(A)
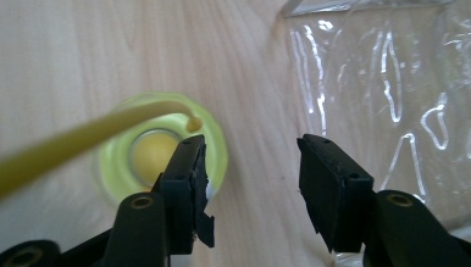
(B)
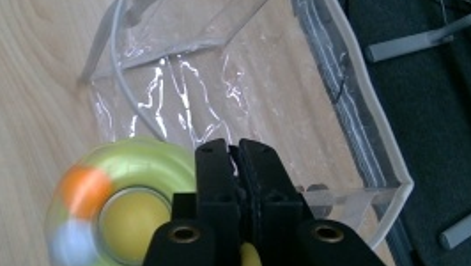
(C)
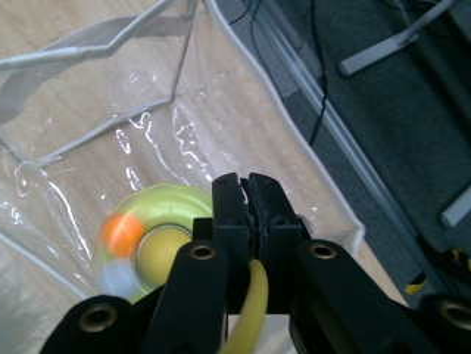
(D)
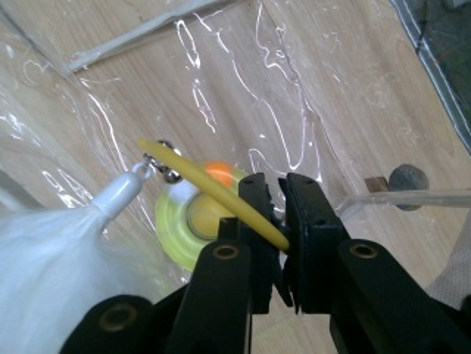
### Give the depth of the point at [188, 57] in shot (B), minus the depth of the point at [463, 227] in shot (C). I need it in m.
-0.970 metres

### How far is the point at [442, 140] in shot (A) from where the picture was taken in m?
0.267 metres

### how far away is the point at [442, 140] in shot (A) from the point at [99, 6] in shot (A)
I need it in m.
0.347 metres

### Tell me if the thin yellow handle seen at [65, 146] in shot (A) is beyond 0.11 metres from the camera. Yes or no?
Yes

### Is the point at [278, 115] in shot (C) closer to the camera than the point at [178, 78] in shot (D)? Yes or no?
No

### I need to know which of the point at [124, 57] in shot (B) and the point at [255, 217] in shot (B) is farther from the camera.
The point at [124, 57] in shot (B)

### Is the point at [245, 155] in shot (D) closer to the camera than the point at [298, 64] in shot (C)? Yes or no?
Yes

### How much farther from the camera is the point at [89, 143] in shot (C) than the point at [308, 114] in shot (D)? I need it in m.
0.071 metres

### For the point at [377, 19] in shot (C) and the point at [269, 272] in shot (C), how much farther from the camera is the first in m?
1.500 metres

